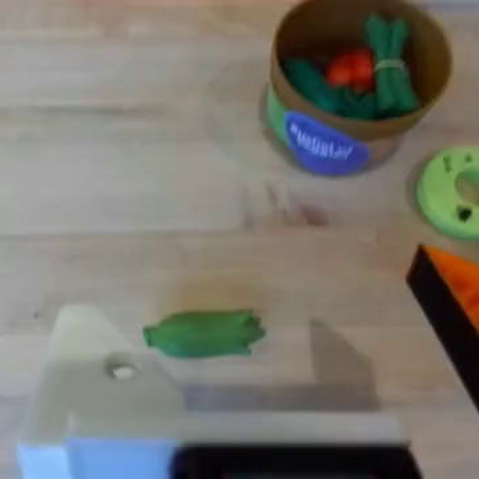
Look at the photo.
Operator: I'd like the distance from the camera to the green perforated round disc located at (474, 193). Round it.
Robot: about 43cm
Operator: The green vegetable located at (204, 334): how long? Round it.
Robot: about 9cm
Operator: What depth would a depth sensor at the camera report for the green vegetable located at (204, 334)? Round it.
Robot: about 36cm
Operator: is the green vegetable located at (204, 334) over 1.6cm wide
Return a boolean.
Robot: true
